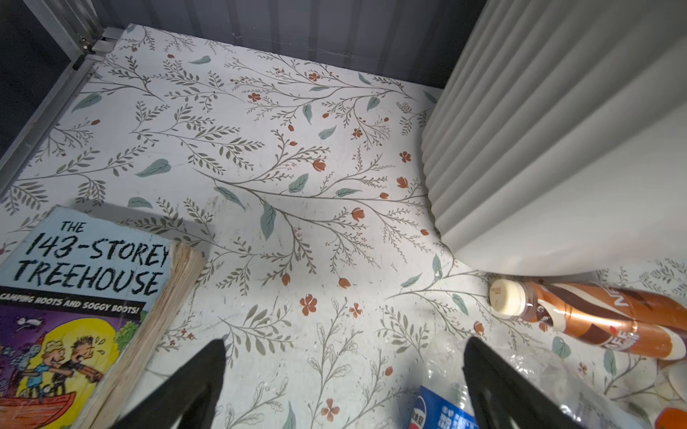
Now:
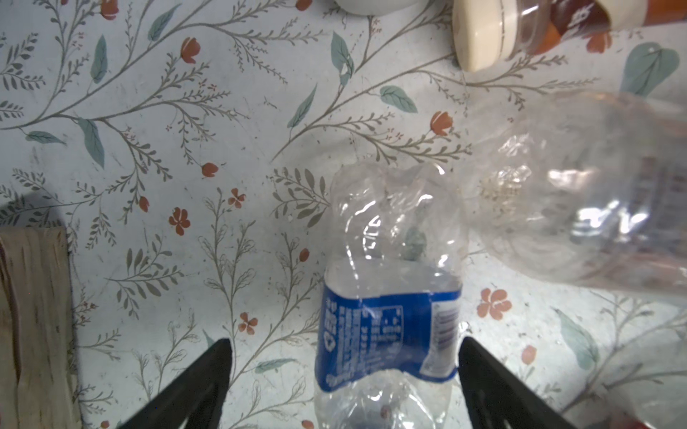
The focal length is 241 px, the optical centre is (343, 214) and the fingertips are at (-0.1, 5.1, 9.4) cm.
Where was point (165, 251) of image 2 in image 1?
[286, 321]
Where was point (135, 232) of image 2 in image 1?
[268, 294]
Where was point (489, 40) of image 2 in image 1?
[513, 307]
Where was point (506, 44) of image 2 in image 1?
[518, 311]
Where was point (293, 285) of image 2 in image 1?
[375, 391]
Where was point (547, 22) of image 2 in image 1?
[534, 313]
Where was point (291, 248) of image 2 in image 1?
[381, 362]
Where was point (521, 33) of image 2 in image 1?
[524, 311]
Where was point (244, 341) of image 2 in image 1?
[321, 425]
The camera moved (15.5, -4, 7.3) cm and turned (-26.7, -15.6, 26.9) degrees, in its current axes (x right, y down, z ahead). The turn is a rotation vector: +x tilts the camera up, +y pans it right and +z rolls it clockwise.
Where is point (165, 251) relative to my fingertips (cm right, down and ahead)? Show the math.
In image 1: (286, 321)
Lens distortion: small
With the camera's turn undone = (286, 321) rotated by (26.7, 15.6, -26.9) degrees = (378, 203)
Disparity in x = 378 - 165 = 213 px
Pixels from centre = 378 - 343 = 35 px
Depth = (focal length * move right - pixels from centre * move ahead) / disparity = (241 * 15.5 - 35 * 7.3) / 213 = (3735.5 - 255.5) / 213 = 3480 / 213 = 16.3 cm
Right of the camera: about -12.0 cm
Down from the camera: about 2.3 cm
Offset = (right, down, depth) - fingertips = (-12.0, 2.3, 16.3) - (-0.1, 5.1, 9.4) = (-11.9, -2.8, 6.9) cm
Is that point where the fingertips would close? no
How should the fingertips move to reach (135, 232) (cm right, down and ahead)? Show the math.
In image 1: (268, 294)
Lens distortion: small
With the camera's turn undone = (268, 294) rotated by (26.7, 15.6, -26.9) degrees = (352, 189)
Disparity in x = 352 - 135 = 217 px
Pixels from centre = 352 - 343 = 9 px
Depth = (focal length * move right - pixels from centre * move ahead) / disparity = (241 * 15.5 - 9 * 7.3) / 217 = (3735.5 - 65.7) / 217 = 3669.8 / 217 = 16.9 cm
Right of the camera = (x - centre x) * depth / focal length = (135 - 343) * 16.9 / 241 = -14.6 cm
Down from the camera = (y - centre y) * depth / focal length = (232 - 214) * 16.9 / 241 = 1.3 cm
Offset = (right, down, depth) - fingertips = (-14.6, 1.3, 16.9) - (-0.1, 5.1, 9.4) = (-14.5, -3.8, 7.5) cm
Is that point where the fingertips would close? no
